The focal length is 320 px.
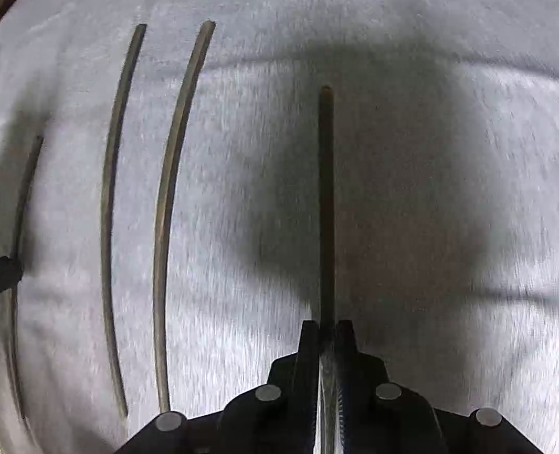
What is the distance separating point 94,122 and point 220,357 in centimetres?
16.9

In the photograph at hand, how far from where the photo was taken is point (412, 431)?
5.6cm

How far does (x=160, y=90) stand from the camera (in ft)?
0.558

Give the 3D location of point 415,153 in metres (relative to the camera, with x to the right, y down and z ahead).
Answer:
(0.061, -0.034, 0.135)

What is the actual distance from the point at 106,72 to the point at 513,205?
260 millimetres

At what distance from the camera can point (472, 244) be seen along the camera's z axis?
0.126m

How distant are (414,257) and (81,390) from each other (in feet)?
0.775

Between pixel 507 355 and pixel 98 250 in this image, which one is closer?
pixel 507 355

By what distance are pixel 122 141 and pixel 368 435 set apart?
0.623 feet

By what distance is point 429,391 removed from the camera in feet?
0.416

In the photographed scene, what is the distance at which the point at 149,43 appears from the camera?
6.94 inches

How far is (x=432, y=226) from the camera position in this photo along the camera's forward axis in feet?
0.431

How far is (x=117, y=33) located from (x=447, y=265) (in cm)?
26.2

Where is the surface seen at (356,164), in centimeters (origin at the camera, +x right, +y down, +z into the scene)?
(3.4, -2.8, 14.1)

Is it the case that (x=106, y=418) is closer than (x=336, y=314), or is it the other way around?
(x=336, y=314)

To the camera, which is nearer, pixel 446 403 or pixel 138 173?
pixel 446 403

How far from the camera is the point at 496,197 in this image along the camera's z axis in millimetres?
124

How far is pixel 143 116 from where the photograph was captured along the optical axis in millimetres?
172

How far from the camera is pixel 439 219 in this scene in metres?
0.131

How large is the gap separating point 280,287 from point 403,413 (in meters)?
0.091

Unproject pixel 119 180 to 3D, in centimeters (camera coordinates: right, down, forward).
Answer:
(-9.5, -2.8, 17.3)
